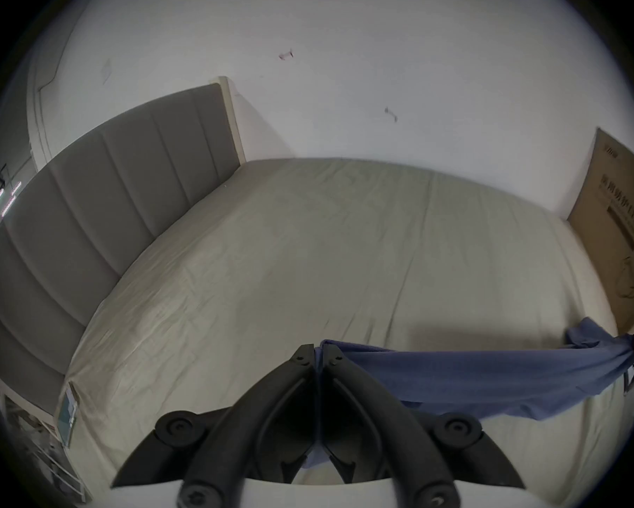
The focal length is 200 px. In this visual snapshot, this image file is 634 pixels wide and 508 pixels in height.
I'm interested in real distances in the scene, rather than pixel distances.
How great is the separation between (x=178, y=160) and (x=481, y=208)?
0.860m

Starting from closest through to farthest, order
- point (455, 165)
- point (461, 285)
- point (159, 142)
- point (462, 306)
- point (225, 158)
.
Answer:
point (462, 306) < point (461, 285) < point (159, 142) < point (455, 165) < point (225, 158)

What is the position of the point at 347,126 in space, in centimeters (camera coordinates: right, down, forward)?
(10.1, -43.2, 58.6)

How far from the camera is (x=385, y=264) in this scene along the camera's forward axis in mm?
302

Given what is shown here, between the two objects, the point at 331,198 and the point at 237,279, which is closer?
the point at 237,279

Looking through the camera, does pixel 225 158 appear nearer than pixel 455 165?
No

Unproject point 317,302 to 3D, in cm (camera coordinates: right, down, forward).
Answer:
(0.0, 6.6, 26.6)

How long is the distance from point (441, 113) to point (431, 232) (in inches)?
17.42

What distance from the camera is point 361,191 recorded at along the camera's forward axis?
0.468 metres

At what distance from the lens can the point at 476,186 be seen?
498 mm

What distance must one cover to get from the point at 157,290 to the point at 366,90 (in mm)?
763

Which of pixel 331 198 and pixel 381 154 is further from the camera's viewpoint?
pixel 381 154

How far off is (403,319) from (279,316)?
0.538 ft

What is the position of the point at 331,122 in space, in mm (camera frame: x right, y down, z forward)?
(47, -453, 590)

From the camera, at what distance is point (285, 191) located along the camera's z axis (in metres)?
0.503

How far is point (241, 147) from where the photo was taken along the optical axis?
0.738m

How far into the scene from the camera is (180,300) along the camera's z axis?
28.1cm

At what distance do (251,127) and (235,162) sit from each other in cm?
15.6

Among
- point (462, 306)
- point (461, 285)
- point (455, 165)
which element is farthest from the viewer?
point (455, 165)

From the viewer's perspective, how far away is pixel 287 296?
10.89 inches

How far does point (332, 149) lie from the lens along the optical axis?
0.661 m

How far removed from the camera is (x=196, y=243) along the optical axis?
0.388 meters

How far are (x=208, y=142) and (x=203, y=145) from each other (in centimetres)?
2.9
